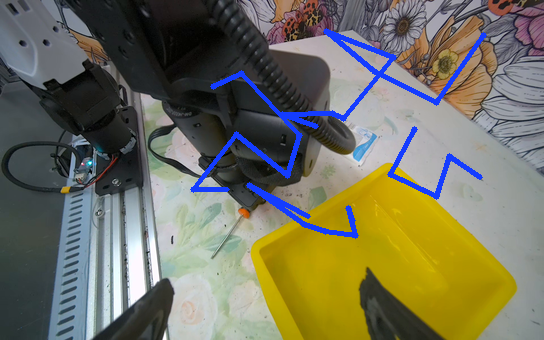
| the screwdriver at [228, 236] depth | 29 cm |
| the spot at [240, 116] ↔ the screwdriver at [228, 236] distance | 22 cm |
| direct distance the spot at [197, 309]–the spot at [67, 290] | 17 cm |
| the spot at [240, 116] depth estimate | 12 cm |
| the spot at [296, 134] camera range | 11 cm |
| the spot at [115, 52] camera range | 9 cm |
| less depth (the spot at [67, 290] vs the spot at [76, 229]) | the spot at [67, 290] |
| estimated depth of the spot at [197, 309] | 25 cm |
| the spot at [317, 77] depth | 11 cm |
